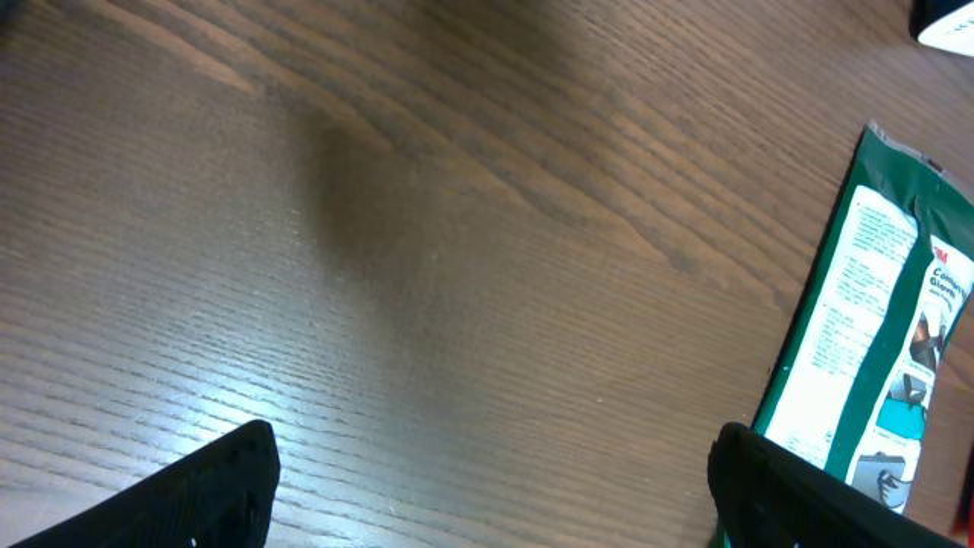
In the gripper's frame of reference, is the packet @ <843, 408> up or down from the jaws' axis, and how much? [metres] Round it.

Down by 0.14 metres.

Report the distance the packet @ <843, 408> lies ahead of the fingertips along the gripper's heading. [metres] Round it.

0.17 metres.

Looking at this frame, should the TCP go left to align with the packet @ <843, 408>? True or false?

False.

